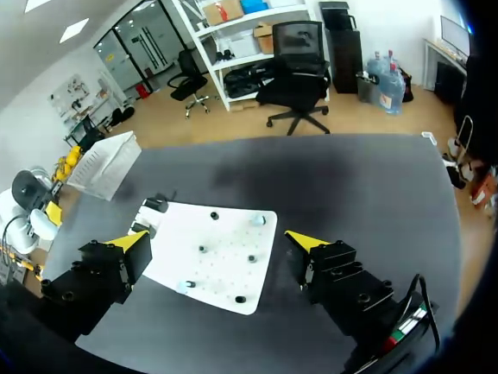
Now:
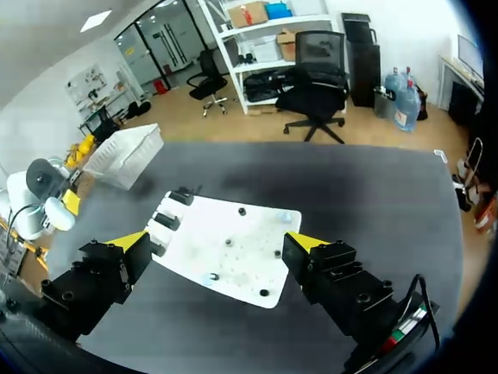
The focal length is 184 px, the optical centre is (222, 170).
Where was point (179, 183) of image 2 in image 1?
[157, 190]
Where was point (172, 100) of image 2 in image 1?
[154, 103]
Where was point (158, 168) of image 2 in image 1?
[136, 176]
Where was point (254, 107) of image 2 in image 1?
[235, 103]
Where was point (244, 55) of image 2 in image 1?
[222, 52]
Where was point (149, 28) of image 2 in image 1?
[128, 33]
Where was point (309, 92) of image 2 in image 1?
[289, 83]
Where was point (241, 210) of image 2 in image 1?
[213, 214]
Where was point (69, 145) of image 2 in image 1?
[57, 158]
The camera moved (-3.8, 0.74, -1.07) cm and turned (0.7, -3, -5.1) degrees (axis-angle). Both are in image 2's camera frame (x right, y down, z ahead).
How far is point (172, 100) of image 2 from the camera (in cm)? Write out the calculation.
Match in image 1: (154, 103)
Lens distortion: too large to triangulate
Estimated depth: about 360.7 cm
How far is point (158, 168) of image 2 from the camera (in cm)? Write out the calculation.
Match in image 1: (136, 176)
Lens distortion: too large to triangulate
Estimated depth: about 52.4 cm
